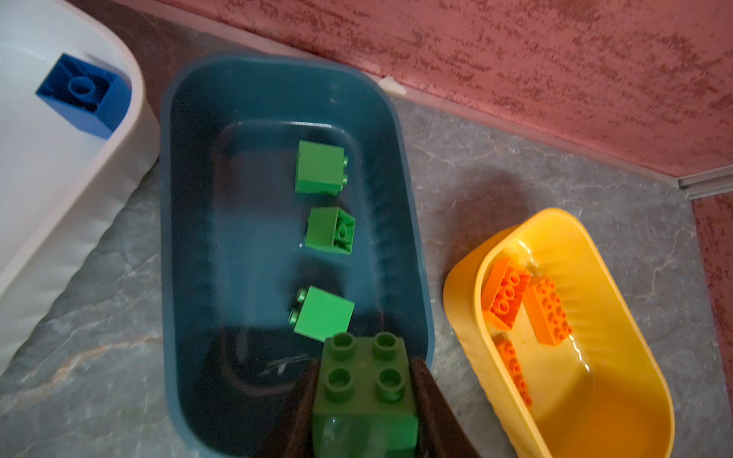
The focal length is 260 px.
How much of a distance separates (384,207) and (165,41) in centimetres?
23.6

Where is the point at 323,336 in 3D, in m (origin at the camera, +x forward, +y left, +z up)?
(0.192, 0.030, -0.076)

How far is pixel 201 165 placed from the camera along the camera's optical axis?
0.20 metres

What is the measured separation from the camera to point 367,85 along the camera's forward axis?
0.21 meters

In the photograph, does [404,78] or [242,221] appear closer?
[242,221]

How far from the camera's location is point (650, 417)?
0.26m

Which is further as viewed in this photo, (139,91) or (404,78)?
(404,78)

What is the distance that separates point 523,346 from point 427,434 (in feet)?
0.92

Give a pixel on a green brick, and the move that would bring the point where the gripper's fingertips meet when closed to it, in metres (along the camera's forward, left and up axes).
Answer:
(363, 381), offset (-0.009, -0.001, 0.003)

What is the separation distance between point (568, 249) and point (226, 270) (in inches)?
13.24

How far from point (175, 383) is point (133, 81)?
0.16 m

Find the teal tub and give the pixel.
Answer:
[168, 237]

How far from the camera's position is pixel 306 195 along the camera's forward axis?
23.9 centimetres

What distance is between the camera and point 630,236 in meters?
0.39

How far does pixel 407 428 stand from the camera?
0.07 metres

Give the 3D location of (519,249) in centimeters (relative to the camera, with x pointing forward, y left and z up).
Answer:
(30.5, -18.3, -2.5)

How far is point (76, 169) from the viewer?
0.618ft

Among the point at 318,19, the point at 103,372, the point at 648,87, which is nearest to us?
the point at 103,372

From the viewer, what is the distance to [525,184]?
338mm
